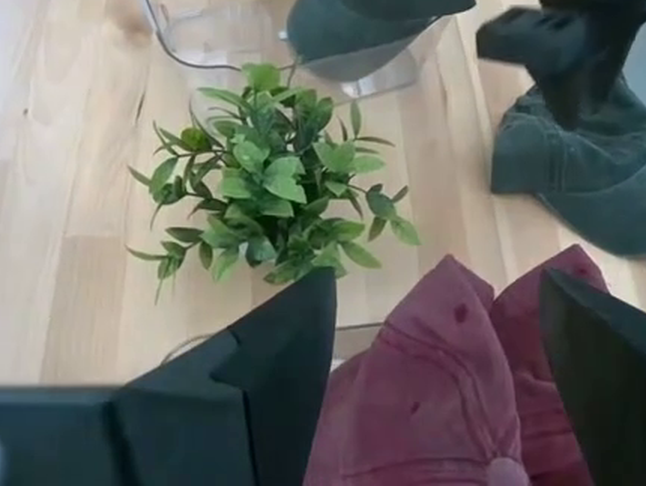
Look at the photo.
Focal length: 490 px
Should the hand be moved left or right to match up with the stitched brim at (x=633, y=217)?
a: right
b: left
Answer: a: right
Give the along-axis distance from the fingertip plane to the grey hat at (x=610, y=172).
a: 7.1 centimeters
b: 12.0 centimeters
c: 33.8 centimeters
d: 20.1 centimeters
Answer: c: 33.8 centimeters
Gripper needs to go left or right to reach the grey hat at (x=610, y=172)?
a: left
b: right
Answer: b: right
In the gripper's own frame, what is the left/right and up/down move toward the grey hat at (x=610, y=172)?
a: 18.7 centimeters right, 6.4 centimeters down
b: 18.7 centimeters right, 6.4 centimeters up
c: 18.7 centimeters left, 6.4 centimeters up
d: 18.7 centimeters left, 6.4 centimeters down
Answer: a: 18.7 centimeters right, 6.4 centimeters down
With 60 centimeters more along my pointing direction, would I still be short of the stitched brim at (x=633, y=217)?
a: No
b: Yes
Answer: a: No
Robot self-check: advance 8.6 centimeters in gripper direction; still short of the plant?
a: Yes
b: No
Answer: a: Yes
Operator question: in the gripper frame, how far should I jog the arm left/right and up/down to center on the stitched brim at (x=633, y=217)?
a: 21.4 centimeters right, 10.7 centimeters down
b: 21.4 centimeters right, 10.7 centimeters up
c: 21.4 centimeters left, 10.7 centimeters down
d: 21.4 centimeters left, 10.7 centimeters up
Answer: a: 21.4 centimeters right, 10.7 centimeters down
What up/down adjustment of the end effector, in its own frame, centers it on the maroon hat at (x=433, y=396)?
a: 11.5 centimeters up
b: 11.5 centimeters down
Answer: b: 11.5 centimeters down
